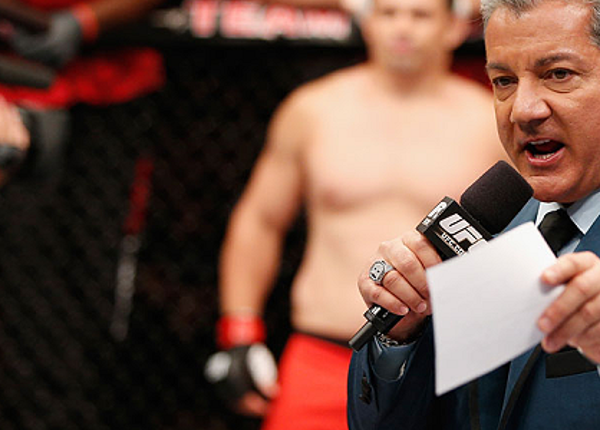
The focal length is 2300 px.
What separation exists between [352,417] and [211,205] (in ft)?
11.4

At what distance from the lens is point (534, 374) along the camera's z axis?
7.54 ft

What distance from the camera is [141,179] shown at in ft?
18.8

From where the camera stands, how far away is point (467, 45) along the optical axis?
515 cm

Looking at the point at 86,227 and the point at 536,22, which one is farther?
the point at 86,227

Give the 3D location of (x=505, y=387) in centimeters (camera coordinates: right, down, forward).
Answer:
(21, 18, 238)

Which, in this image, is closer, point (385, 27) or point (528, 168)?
point (528, 168)

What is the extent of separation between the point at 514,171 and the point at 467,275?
1.40 ft

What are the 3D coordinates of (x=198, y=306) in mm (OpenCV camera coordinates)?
(-269, 243, 6128)

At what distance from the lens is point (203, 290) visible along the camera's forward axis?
20.0ft

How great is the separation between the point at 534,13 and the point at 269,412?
2774mm

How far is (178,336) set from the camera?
6.16 metres

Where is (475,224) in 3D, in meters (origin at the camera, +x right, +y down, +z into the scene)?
(0.16, 0.01, 2.11)

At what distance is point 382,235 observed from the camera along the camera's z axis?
482cm

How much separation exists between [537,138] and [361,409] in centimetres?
38

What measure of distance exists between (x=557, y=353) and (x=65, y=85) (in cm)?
341

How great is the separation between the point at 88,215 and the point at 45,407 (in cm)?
51

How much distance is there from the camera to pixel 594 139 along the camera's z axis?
7.57 feet

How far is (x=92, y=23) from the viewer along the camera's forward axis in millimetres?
5338

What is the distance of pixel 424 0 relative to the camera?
4.86 m

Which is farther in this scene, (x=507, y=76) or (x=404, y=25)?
(x=404, y=25)
